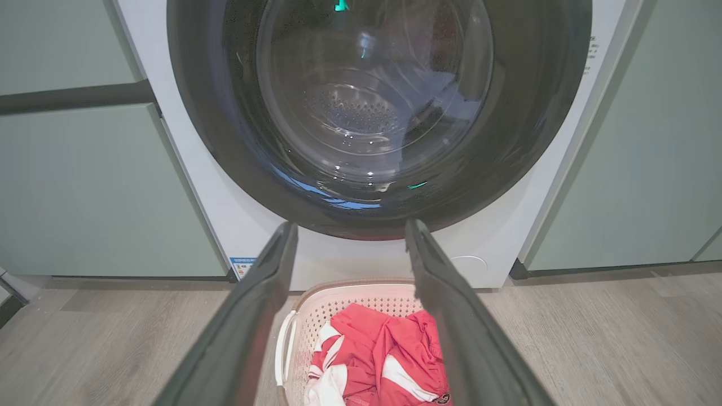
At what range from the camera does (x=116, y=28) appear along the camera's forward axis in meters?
0.32

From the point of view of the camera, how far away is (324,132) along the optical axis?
42.8 cm

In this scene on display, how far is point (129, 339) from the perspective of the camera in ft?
1.99

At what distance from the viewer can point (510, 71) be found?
32.7 cm

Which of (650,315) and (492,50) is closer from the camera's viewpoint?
(492,50)

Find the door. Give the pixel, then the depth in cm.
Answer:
(203, 141), 37.9 cm

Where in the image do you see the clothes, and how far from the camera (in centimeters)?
[384, 355], 47.9 centimeters

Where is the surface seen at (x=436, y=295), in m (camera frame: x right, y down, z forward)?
(0.021, 0.028, 0.077)

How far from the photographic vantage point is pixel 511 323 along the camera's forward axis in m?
0.59

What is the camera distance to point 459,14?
31.8 cm

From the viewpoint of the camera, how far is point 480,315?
0.212 feet

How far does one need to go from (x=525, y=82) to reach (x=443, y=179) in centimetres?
16.1

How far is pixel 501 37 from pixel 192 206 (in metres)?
0.53

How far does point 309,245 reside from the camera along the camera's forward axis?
1.795ft

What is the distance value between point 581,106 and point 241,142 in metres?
0.47

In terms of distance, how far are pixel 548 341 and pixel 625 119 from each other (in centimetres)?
44.5

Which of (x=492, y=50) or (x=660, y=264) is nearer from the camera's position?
(x=492, y=50)

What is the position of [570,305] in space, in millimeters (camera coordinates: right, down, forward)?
(482, 250, 624)
